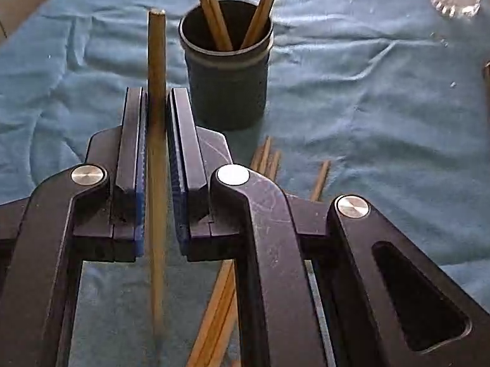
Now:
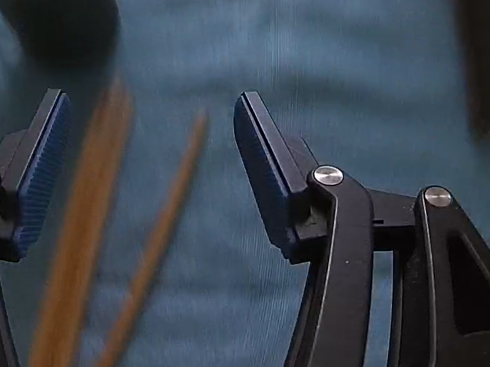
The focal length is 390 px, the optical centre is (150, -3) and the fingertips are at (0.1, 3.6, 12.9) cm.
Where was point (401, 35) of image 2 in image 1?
[452, 110]
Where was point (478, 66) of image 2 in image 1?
out of view
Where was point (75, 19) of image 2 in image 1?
[247, 90]
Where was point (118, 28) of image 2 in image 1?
[263, 99]
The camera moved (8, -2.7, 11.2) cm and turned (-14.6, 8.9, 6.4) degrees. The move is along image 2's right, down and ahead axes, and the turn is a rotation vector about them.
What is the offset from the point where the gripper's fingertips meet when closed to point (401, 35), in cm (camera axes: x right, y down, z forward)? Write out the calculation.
In image 1: (452, 110)
Lens distortion: too large to triangulate
Depth ≈ 22.7 cm
Right of the camera ≈ 17.3 cm
Down from the camera ≈ 2.6 cm
Offset = (right, down, depth) - fingertips = (17.3, 2.6, 22.7) - (0.1, 3.6, 12.9) = (17.2, -1.0, 9.8) cm
If I closed now, would that point be between the fingertips? no
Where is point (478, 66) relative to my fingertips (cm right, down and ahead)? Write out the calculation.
In image 1: out of view, so can't triangulate
Depth ≈ 18.8 cm
Right of the camera ≈ 21.9 cm
Down from the camera ≈ 4.6 cm
Offset = (right, down, depth) - fingertips = (21.9, 4.6, 18.8) - (0.1, 3.6, 12.9) = (21.8, 1.0, 5.9) cm
If I closed now, would that point be between the fingertips? no
